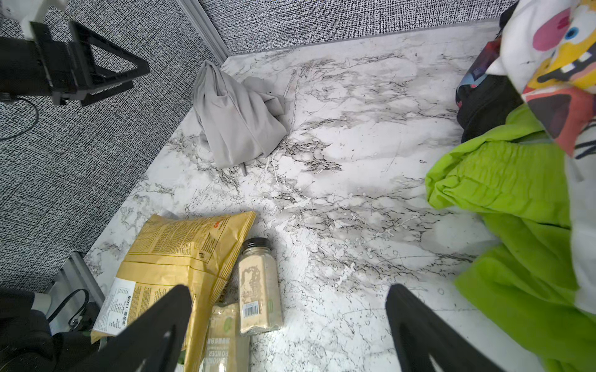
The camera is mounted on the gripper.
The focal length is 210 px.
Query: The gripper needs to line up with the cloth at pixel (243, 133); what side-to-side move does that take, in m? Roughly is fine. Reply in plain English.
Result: Seen from the wrist camera, the cloth at pixel (243, 133) is offset from the fingertips by 0.08 m left.
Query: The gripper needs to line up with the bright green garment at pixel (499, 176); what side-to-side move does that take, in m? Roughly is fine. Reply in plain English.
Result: Seen from the wrist camera, the bright green garment at pixel (499, 176) is offset from the fingertips by 0.20 m right.
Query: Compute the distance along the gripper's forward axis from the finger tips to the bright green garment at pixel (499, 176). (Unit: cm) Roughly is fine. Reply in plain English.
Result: Depth-wise, along the approach, the bright green garment at pixel (499, 176) lies in front of the fingers by 11 cm.
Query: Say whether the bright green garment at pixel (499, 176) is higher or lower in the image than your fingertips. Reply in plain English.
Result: The bright green garment at pixel (499, 176) is higher in the image.
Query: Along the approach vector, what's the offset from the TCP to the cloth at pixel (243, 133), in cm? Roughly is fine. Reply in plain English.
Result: The forward offset of the cloth at pixel (243, 133) from the gripper's fingertips along the gripper's pointing direction is 31 cm.
